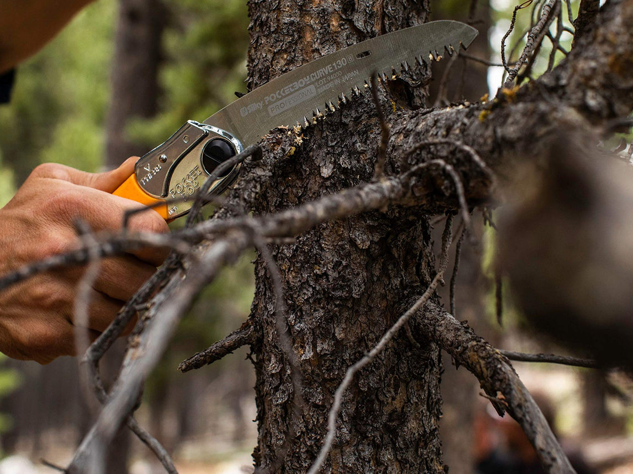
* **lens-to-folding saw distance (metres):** 0.305
